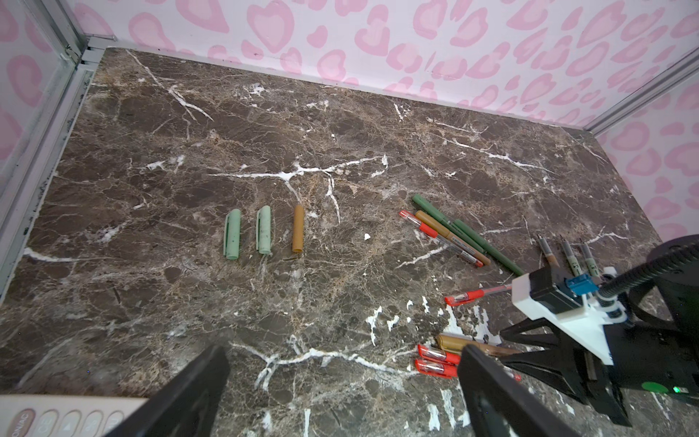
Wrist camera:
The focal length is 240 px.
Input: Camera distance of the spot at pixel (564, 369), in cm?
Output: The camera is 24.6 centimeters from the spot at pixel (564, 369).
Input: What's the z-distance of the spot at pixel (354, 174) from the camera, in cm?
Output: Roughly 39.1 centimeters.
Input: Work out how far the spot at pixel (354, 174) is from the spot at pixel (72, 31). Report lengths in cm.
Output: Looks like 45.7 centimeters.
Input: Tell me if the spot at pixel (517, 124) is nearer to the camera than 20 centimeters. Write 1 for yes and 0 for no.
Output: 0
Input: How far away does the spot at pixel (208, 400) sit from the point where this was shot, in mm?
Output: The camera is 81 millimeters from the spot at pixel (208, 400).
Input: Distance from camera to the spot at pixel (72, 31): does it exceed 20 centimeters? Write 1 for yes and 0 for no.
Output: 1
